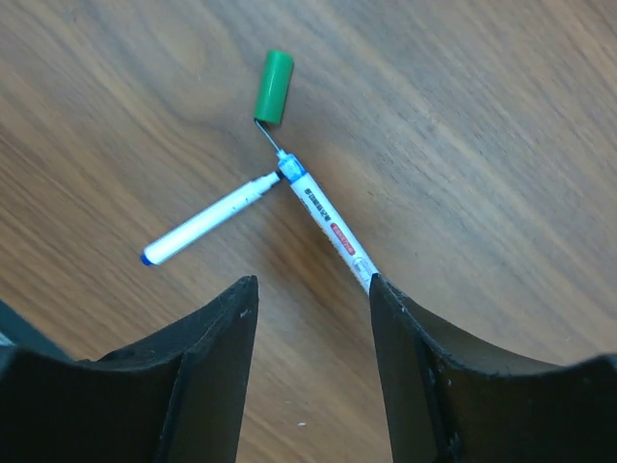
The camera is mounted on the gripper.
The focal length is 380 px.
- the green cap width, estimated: 1.2cm
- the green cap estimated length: 3.1cm
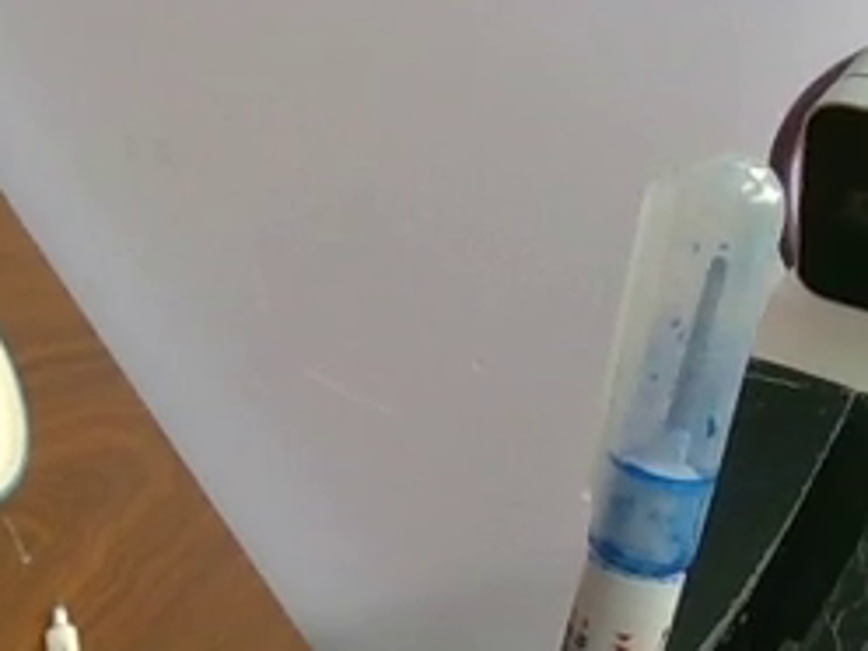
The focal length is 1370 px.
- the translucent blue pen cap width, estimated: 1.3cm
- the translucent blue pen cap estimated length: 4.4cm
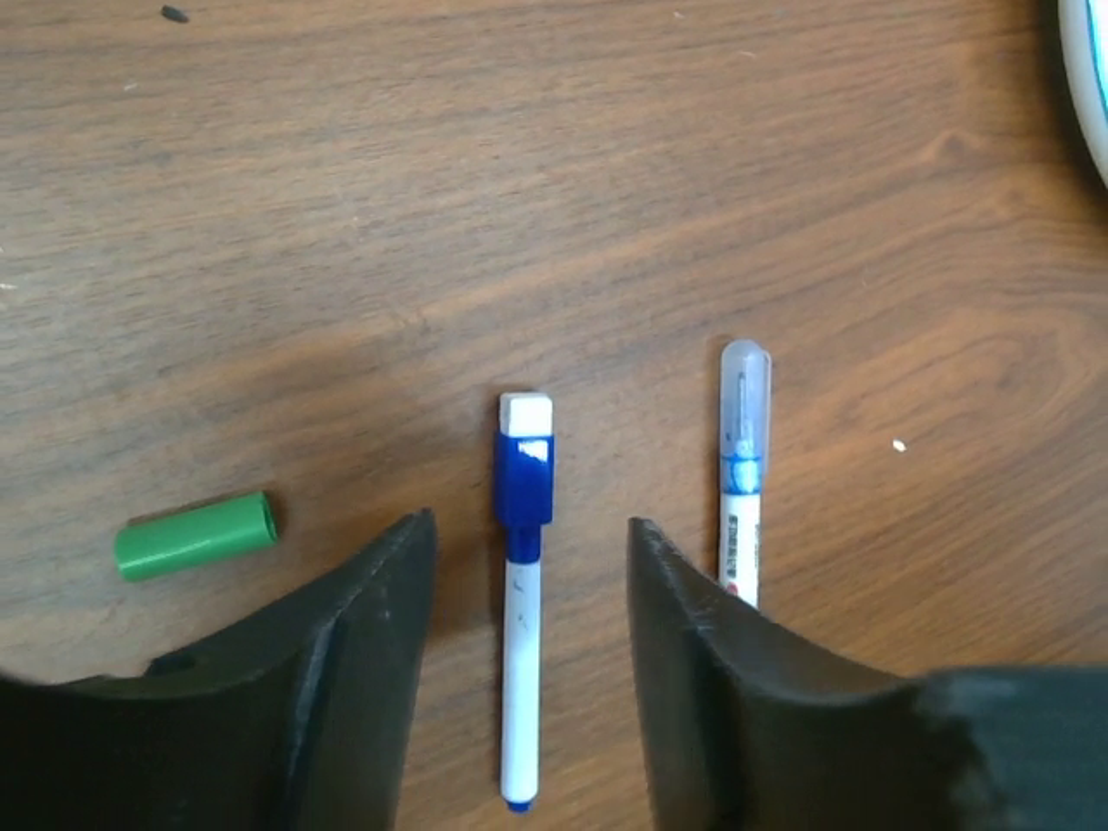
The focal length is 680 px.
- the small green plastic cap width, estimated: 1.2cm
